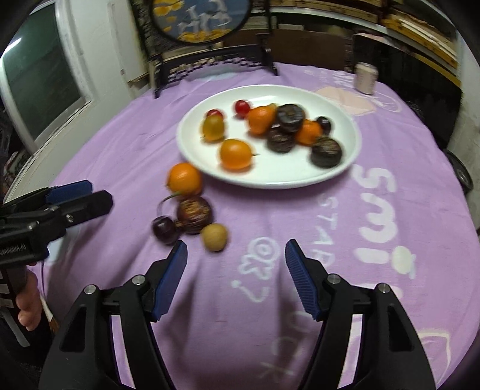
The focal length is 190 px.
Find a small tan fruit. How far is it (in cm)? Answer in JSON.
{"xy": [214, 237], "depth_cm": 15.2}
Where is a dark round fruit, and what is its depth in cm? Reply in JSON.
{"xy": [194, 214], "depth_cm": 16.9}
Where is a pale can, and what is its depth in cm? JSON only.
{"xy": [366, 78], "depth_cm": 33.3}
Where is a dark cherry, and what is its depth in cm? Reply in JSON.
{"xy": [165, 230], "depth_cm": 15.8}
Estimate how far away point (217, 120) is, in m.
0.233
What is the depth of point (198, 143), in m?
0.249
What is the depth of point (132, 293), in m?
0.063
